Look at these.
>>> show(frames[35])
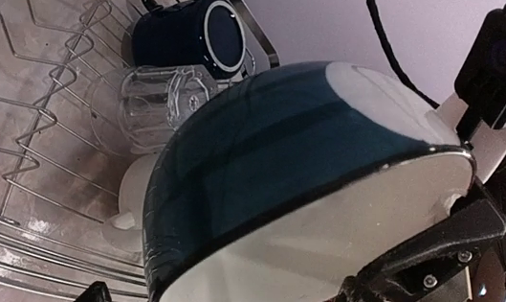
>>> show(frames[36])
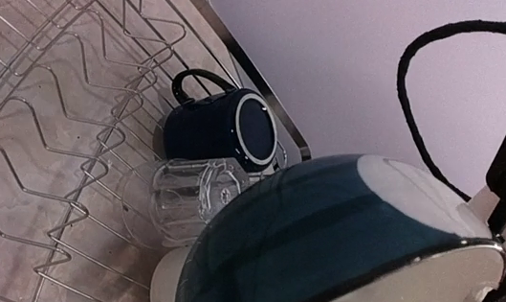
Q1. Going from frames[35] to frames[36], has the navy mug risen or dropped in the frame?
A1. dropped

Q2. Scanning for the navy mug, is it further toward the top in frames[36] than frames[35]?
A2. no

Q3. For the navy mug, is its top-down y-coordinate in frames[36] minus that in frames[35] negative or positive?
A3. positive

